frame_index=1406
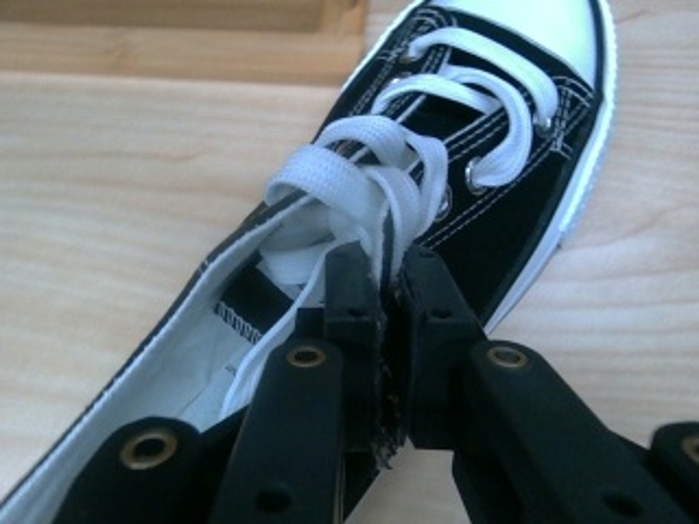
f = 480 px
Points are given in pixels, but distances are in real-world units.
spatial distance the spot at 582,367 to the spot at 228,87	18.2 cm.
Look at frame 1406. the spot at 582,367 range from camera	16.3 cm.
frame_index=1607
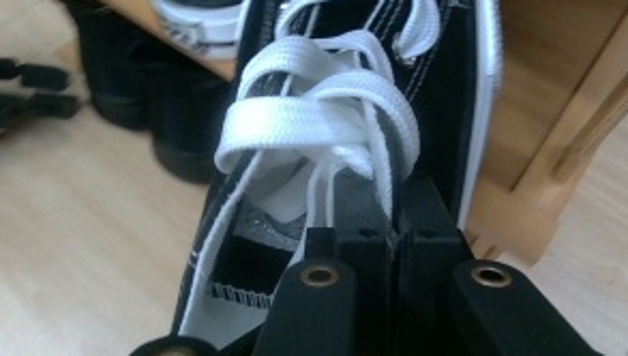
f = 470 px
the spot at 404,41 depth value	12.8 cm.
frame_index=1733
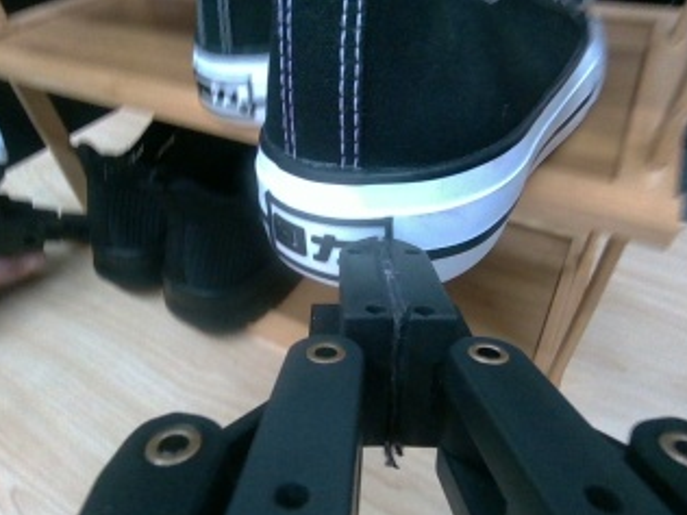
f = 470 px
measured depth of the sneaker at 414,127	14.0 cm.
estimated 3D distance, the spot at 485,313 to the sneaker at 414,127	26.0 cm.
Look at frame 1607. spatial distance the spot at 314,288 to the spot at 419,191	3.7 cm.
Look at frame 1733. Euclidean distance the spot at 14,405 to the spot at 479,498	37.8 cm.
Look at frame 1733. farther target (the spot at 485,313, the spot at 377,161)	The spot at 485,313.
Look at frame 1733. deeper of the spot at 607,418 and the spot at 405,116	The spot at 607,418.
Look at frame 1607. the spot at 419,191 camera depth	9.6 cm.
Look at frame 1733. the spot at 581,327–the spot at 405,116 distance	13.0 cm.
